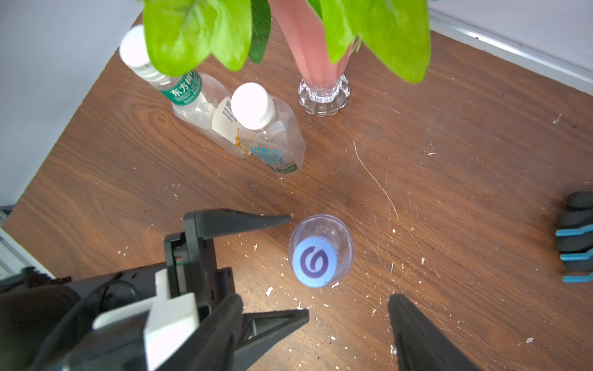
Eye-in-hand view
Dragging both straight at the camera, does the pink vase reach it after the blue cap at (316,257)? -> yes
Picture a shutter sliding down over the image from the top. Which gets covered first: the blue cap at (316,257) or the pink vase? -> the pink vase
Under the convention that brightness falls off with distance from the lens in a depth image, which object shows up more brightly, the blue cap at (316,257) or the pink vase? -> the blue cap
